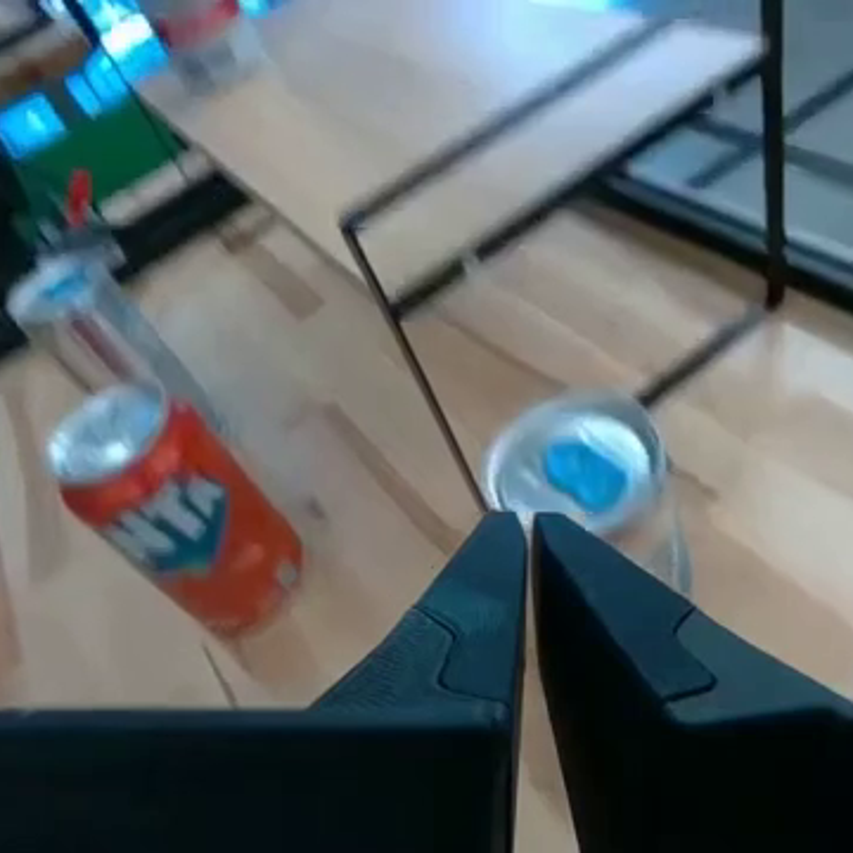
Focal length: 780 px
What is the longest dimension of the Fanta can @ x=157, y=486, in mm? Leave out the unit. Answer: 130
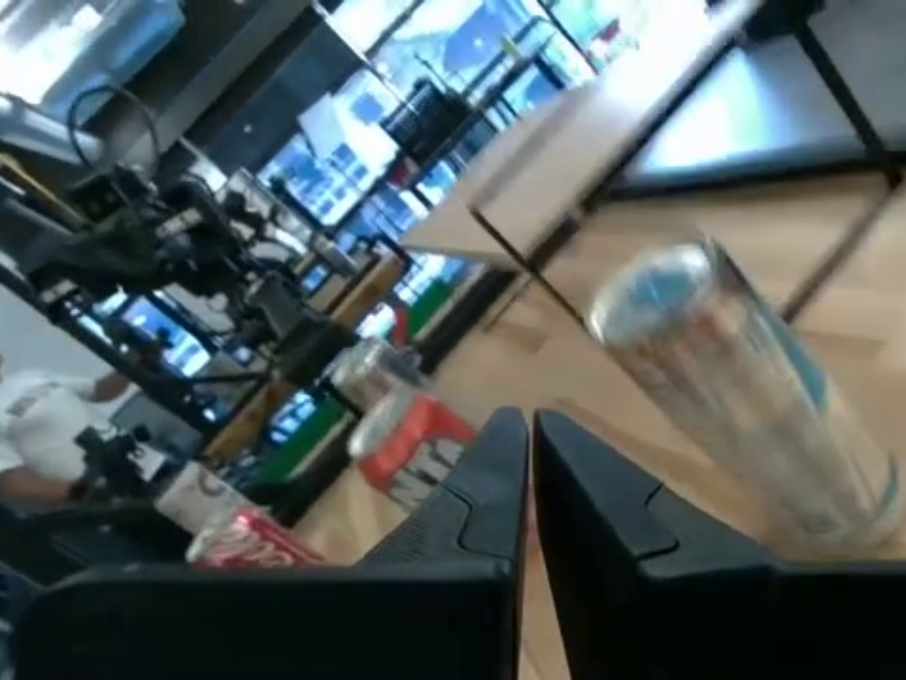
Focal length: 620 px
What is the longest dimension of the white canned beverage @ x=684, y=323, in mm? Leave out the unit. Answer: 140
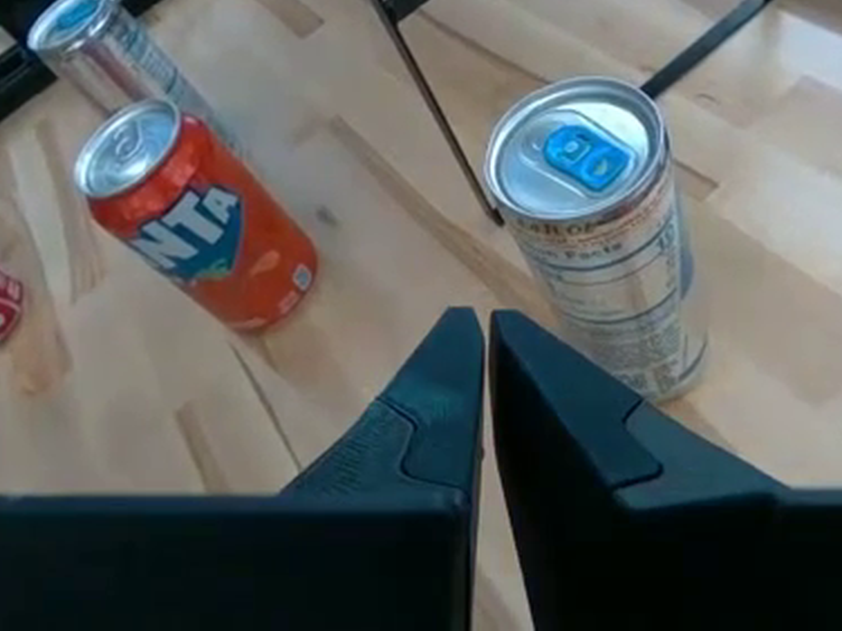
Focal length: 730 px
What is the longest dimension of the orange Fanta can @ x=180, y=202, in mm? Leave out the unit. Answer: 126
